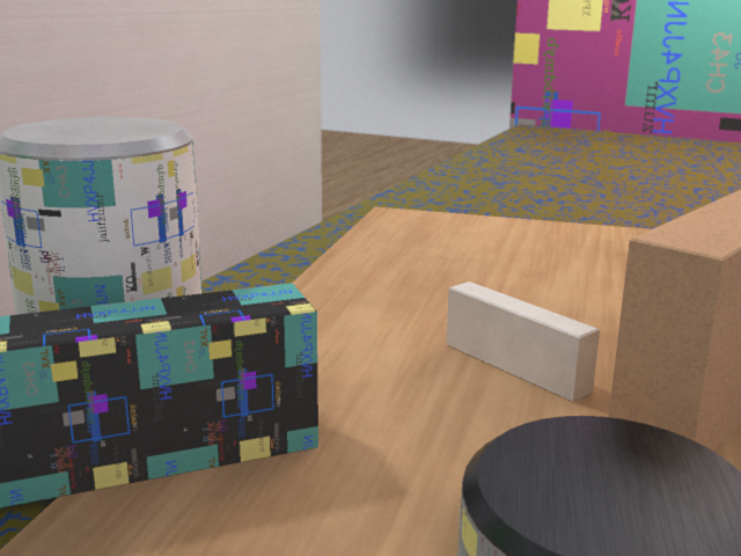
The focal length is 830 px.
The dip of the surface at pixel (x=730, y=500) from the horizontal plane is 0°.
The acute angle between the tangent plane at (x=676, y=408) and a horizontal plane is 90°.
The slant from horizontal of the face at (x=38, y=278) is 90°.
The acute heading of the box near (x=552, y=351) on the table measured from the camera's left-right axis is 50°.
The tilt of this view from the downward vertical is 71°.
